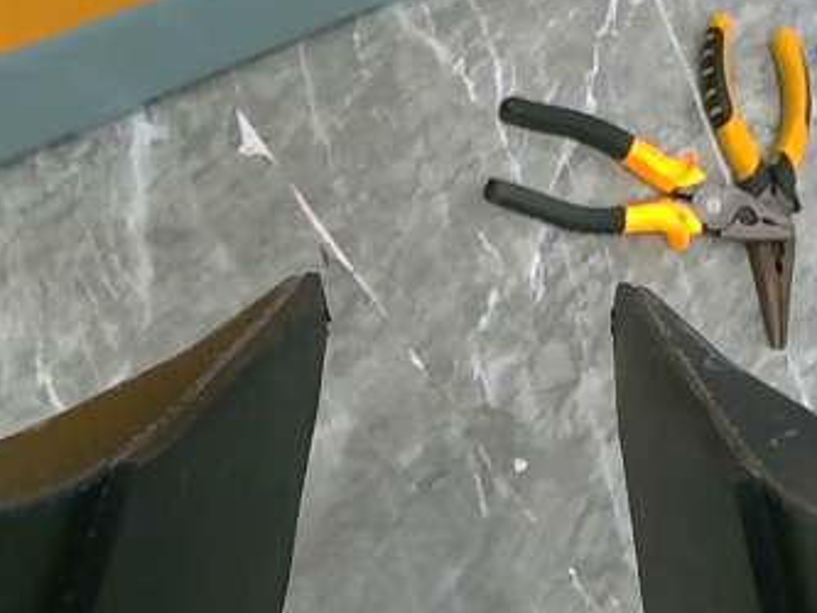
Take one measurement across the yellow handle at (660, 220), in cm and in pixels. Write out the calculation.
Real size ≈ 3.3 cm
Opposite edges: (626, 210), (696, 232)
Size in the image = √((696 - 626)² + (232 - 210)²) = 73 px
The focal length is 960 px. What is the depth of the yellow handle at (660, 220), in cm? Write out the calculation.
Distance from the camera = focal length · real size / size in the image = 960 · 3.3 / 73 = 43.4 cm
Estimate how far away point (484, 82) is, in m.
0.42
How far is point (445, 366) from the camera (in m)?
0.37
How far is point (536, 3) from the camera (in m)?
0.45
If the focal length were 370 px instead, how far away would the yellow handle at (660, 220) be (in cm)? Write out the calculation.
Distance from the camera = focal length · real size / size in the image = 370 · 3.3 / 73 = 16.7 cm
